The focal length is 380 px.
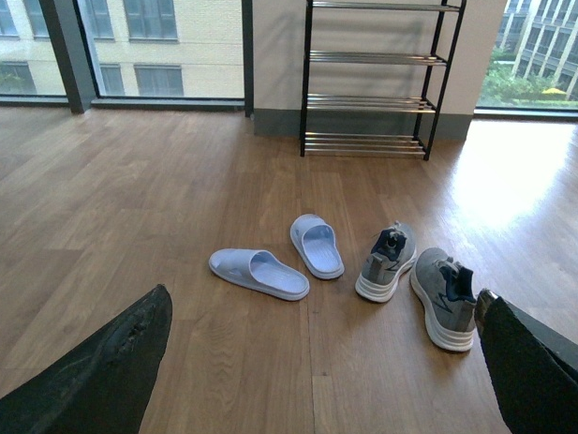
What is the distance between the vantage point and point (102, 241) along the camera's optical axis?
37.49 inches

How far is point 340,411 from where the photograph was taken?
0.588 metres

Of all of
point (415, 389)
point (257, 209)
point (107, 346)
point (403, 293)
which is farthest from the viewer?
point (257, 209)

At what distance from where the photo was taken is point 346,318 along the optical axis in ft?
2.488

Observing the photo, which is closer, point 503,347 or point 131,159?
point 503,347

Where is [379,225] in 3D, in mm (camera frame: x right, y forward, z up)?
(254, 1049, -24)

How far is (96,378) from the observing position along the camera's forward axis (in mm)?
68

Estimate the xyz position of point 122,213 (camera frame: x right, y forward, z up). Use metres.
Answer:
(-0.482, 1.073, 0.011)

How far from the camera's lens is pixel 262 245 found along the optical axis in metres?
0.955

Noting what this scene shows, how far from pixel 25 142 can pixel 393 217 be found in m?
1.478

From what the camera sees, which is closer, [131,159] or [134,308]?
[134,308]

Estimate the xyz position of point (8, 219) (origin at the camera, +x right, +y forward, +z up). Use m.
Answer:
(-0.784, 1.031, -0.008)

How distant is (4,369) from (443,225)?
3.422 feet

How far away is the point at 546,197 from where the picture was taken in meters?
1.212

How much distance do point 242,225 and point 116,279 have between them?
0.349 m

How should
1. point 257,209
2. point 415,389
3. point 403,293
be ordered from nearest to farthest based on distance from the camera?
point 415,389 → point 403,293 → point 257,209

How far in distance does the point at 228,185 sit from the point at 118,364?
1.181 meters

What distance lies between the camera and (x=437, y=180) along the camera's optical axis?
129.3 centimetres

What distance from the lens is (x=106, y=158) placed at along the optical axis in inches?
54.73

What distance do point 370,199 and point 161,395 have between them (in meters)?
0.815

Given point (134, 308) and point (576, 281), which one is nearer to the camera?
point (134, 308)

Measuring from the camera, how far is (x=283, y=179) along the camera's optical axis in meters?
1.278

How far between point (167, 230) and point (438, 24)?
1.195 meters
